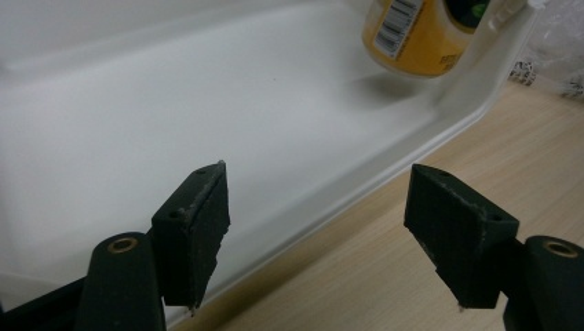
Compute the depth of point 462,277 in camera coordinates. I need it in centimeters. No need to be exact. 7 cm
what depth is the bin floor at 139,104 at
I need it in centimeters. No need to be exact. 19 cm
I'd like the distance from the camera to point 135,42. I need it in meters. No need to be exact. 0.22 m
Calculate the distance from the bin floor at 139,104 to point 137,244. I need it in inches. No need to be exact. 6 in
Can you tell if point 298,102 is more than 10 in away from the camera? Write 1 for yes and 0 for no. 0
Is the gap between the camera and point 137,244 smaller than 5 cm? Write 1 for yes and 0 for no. 0
